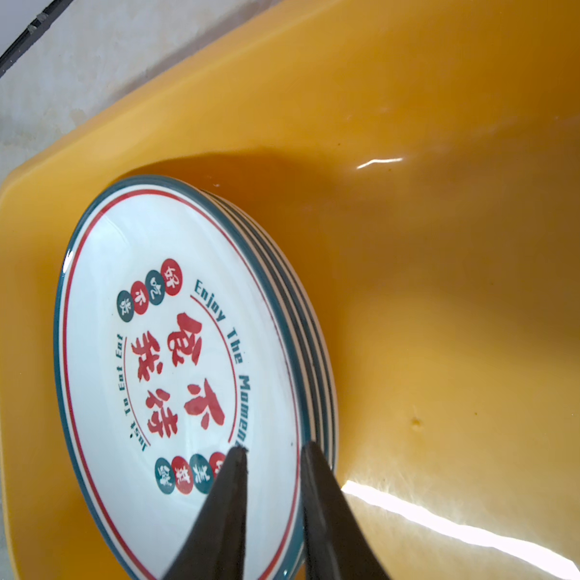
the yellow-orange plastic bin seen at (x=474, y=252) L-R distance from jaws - right by 8 cm
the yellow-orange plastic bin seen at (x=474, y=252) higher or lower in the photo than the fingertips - higher
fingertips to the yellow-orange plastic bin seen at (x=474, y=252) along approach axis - 5 cm
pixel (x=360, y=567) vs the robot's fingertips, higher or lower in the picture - lower
